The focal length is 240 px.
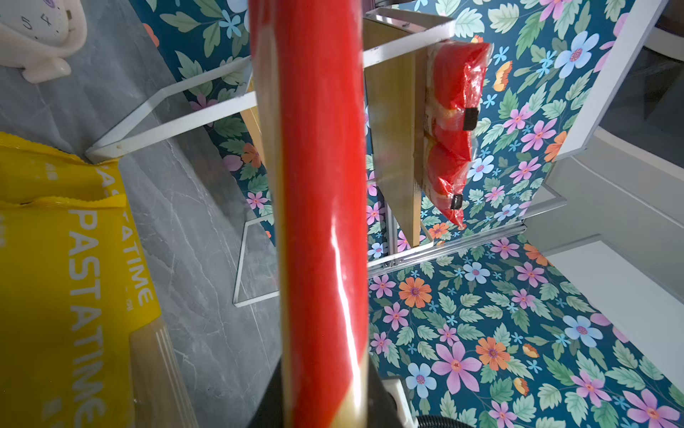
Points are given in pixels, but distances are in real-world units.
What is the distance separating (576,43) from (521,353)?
0.766m

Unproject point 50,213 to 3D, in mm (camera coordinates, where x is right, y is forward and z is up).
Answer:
(-178, 153, 3)

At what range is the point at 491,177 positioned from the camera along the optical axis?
76.8 centimetres

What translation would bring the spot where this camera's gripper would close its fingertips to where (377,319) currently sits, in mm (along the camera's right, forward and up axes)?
(182, 784, -303)

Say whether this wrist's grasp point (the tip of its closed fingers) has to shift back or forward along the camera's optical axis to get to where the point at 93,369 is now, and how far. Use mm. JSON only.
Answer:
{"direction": "forward", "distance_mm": 59}

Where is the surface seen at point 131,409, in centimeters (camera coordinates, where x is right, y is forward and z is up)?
(-14.3, 17.4, -13.2)

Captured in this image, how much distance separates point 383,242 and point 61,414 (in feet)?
2.786

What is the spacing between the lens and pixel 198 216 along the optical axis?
0.384 m

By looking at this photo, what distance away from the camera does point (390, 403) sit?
64 millimetres

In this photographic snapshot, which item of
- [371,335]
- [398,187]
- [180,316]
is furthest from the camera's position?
[371,335]

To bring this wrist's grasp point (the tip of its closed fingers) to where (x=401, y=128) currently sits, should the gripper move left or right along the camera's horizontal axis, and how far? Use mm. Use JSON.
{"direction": "right", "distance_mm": 96}

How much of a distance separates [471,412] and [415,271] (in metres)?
0.428

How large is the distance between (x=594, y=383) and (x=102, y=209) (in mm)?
1082

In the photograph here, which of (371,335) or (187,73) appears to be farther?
(371,335)

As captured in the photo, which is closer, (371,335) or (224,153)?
(224,153)

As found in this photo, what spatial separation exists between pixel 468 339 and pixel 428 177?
72.1 cm

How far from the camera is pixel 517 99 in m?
0.598

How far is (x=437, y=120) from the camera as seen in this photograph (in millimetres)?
233

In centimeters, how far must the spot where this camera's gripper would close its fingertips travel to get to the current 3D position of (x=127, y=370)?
17.8

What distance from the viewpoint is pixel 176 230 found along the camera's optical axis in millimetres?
323

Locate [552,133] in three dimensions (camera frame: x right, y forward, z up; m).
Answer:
(0.647, 0.687, 0.224)

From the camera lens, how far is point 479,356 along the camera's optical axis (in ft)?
2.410

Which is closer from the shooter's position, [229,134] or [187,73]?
[187,73]

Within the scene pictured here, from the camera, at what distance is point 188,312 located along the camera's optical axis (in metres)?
0.306

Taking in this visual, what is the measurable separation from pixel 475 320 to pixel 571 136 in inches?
27.19

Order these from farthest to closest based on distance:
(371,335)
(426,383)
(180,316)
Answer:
(371,335) → (426,383) → (180,316)

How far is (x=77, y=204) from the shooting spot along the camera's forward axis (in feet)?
0.541
